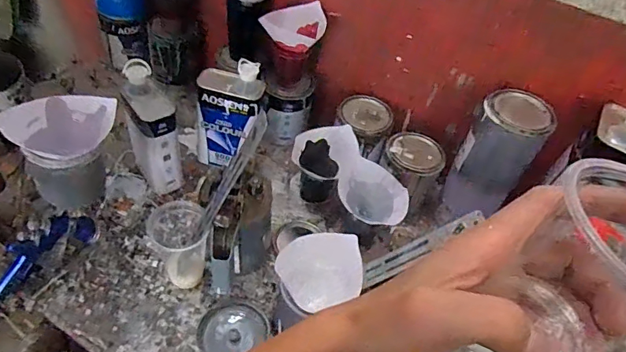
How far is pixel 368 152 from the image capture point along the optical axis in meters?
0.876

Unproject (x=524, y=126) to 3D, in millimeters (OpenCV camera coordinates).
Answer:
(314, -74, 715)

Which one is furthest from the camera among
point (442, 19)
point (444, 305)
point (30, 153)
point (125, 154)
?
point (125, 154)

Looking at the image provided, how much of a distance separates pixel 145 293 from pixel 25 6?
952mm

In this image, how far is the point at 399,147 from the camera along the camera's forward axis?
0.819 meters

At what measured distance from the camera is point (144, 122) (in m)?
0.707

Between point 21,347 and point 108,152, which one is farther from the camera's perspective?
point 108,152

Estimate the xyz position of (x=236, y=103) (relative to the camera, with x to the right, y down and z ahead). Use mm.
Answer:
(-132, -124, 787)

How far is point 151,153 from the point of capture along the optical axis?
2.490ft

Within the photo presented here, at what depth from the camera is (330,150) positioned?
840 mm

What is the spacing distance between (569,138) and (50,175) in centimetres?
74.2

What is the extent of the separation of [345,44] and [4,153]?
1.965 ft

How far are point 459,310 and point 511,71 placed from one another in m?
0.665

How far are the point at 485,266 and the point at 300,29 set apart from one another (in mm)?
708

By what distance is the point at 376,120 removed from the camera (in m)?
0.864

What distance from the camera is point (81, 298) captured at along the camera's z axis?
2.222ft

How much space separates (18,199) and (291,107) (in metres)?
0.507

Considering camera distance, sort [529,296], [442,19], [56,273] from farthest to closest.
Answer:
1. [442,19]
2. [56,273]
3. [529,296]

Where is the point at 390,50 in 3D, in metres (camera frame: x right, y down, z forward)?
(0.136, -0.224, 0.845)

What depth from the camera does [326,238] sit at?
0.642m

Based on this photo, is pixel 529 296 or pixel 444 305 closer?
pixel 444 305

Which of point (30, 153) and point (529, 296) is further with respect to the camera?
point (30, 153)

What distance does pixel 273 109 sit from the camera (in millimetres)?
886
